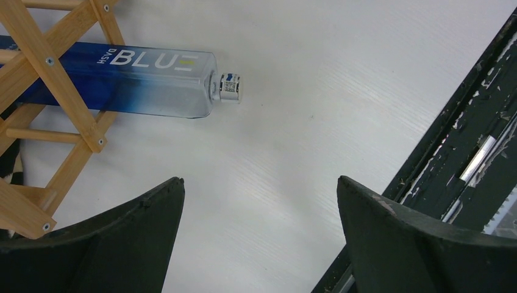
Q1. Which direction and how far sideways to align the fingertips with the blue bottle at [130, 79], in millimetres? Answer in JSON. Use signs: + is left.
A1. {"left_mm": 138}

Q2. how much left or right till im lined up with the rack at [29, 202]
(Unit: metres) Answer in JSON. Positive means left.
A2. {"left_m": 0.198}

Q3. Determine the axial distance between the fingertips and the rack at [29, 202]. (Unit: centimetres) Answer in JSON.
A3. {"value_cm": 2.6}

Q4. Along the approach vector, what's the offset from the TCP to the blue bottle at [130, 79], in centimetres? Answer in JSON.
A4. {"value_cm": 15.3}

